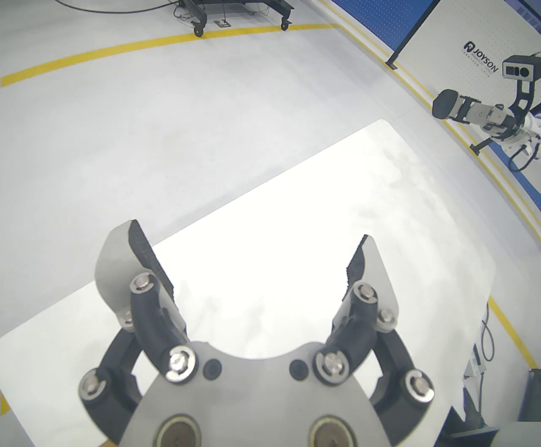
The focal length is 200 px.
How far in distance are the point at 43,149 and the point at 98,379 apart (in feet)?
4.405

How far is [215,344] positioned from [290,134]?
1411 millimetres

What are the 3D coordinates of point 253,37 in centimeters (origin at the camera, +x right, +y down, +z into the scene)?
(-4.8, -171.2, 174.1)

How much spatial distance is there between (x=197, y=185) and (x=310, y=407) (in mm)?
1085

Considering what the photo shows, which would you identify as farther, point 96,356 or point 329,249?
point 329,249

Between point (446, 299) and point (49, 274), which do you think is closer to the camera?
point (446, 299)

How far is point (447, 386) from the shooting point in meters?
0.370

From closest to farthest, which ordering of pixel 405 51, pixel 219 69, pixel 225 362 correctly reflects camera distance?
pixel 225 362 → pixel 219 69 → pixel 405 51

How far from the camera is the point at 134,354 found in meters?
0.082

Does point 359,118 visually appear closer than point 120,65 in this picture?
No

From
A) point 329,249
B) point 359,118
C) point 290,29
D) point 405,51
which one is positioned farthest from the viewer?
point 405,51

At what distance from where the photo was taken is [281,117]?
4.713 feet

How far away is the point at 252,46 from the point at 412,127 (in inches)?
67.94

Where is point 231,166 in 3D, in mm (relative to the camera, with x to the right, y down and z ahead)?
(-154, -343, 1154)

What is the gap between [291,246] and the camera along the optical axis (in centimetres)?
37.0

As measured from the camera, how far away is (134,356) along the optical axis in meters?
0.082

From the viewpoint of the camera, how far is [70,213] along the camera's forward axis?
83.0 cm

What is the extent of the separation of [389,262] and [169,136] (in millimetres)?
1183

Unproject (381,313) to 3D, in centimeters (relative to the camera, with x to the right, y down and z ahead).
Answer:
(5.2, 3.6, 8.3)

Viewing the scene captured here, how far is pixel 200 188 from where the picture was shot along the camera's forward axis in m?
1.050

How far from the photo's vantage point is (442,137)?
2.089 metres

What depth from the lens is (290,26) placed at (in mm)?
2043

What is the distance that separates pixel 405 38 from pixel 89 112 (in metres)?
3.236
